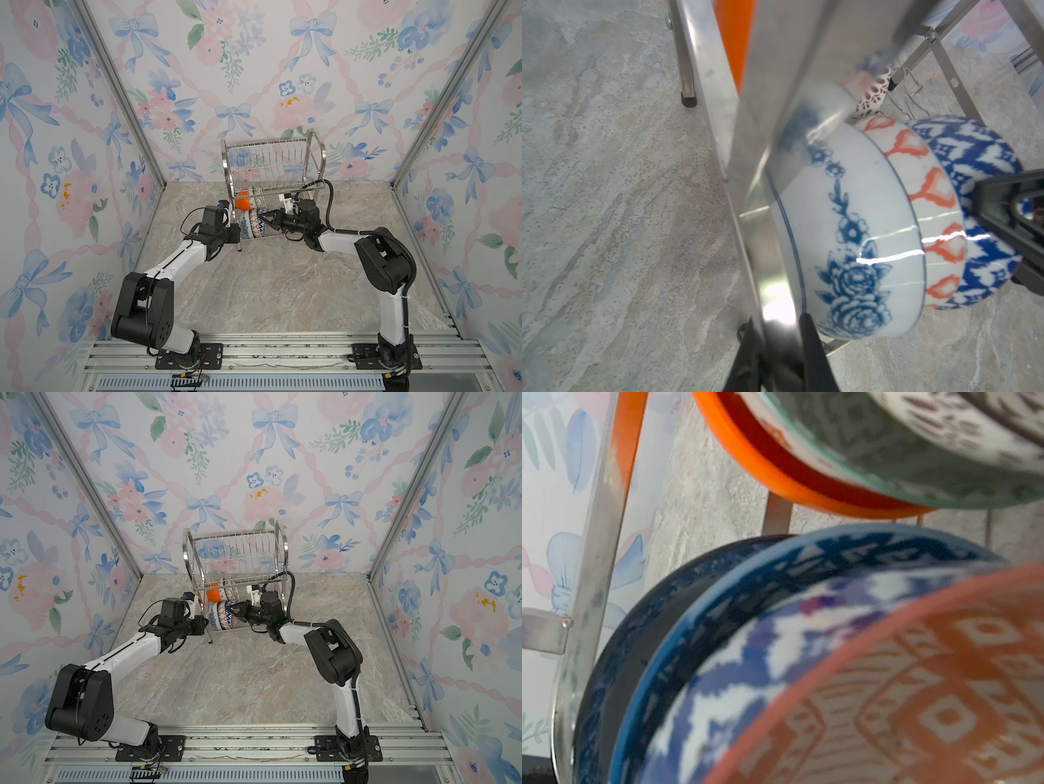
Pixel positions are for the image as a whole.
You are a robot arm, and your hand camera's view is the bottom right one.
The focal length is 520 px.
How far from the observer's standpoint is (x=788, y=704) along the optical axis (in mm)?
65

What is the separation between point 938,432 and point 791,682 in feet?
0.19

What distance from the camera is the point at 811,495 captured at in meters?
0.13

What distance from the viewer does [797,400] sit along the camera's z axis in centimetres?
11.0

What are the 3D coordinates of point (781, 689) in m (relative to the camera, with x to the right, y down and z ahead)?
(-0.001, 0.011, 0.066)

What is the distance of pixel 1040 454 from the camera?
9.7 centimetres

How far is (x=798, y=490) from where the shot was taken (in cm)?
13.0

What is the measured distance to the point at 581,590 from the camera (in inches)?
6.34

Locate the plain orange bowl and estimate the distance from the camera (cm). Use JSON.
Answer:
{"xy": [727, 394], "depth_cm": 12.5}

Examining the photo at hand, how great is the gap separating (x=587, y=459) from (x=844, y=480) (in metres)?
0.51

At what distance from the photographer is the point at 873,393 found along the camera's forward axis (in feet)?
0.33

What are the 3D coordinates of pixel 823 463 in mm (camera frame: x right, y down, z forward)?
(7, -25, 118)

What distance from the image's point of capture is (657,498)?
61.5 centimetres
